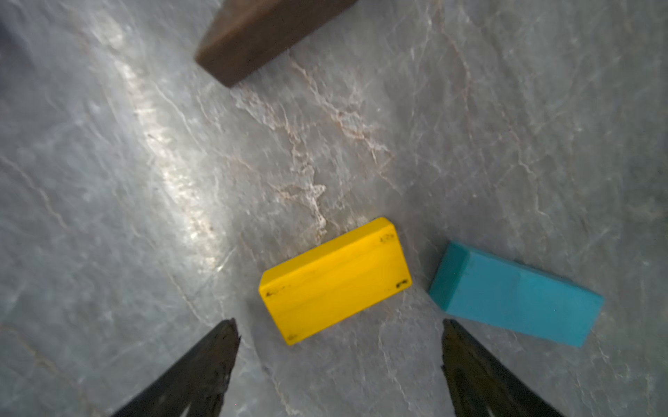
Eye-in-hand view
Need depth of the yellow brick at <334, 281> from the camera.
Approximately 9.6 centimeters
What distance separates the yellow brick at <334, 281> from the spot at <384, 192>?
Approximately 4.3 centimeters
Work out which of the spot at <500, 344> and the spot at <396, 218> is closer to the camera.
The spot at <396, 218>
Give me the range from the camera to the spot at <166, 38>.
Approximately 8.2 centimeters
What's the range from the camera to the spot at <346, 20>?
Approximately 9.0 centimeters
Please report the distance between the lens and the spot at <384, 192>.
Approximately 10.6 centimeters
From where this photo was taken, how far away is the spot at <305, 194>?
Approximately 10.1 centimeters
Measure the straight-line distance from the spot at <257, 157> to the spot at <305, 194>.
Approximately 2.4 centimeters
